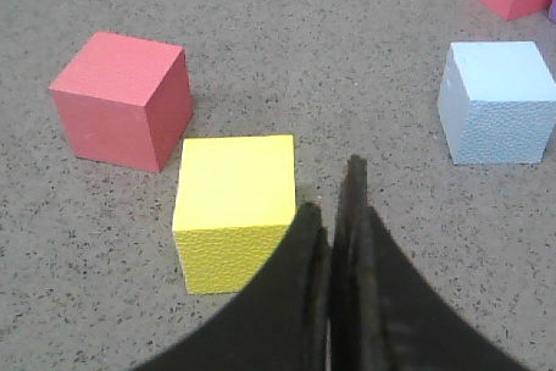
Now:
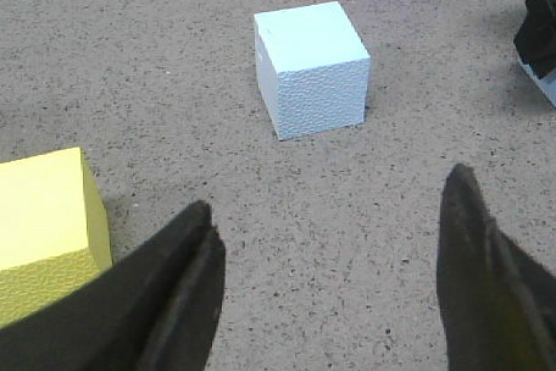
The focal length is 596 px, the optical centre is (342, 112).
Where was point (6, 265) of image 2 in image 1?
[229, 223]
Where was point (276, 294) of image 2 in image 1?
hidden
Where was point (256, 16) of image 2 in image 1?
[453, 45]
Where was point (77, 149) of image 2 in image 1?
[289, 136]
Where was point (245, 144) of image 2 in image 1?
[422, 162]
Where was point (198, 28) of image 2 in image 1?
[385, 48]
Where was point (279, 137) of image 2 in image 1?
[455, 161]
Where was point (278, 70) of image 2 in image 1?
[471, 97]
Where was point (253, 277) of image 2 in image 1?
hidden
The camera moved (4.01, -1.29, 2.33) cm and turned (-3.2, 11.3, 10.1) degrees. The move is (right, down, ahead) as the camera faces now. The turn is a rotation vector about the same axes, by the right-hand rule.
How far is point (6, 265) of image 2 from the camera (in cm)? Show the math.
Same point in image 1: (229, 223)
Lens distortion: small
With the camera's turn undone = (229, 223) rotated by (3.2, -11.3, -10.1) degrees = (123, 224)
Disparity in x = 123 - 6 = 117 px
Pixels from centre = 123 - 342 = -219 px
Depth = (focal length * move right - pixels from centre * move ahead) / disparity = (596 * 4.01 - (-219) * 2.33) / 117 = (2389.96 - (-510.27)) / 117 = 2900.23 / 117 = 24.8 cm
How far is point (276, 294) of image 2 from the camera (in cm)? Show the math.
Same point in image 1: hidden, so can't triangulate
Depth ~ 31.6 cm
